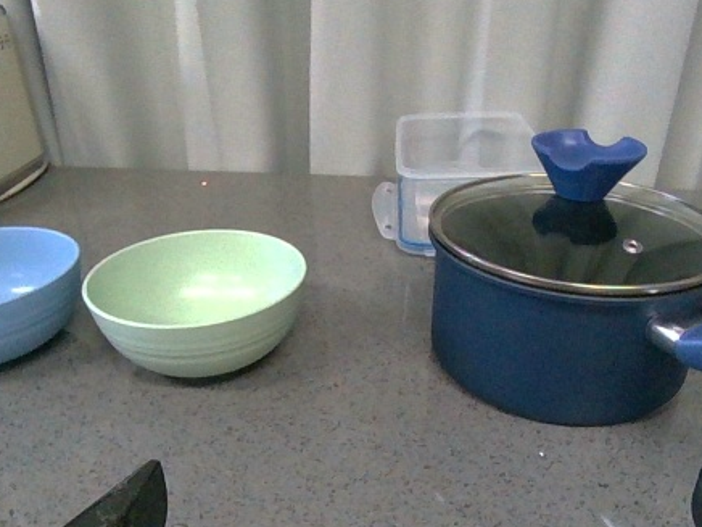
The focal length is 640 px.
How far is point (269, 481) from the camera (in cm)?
31.5
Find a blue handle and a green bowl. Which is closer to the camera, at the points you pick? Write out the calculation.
Blue handle: at (583, 170), depth ≈ 33.7 cm
Green bowl: at (194, 303), depth ≈ 44.1 cm
Comparison: 33.7 < 44.1
Closer to the camera: blue handle
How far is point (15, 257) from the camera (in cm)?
45.4
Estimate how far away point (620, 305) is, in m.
0.305
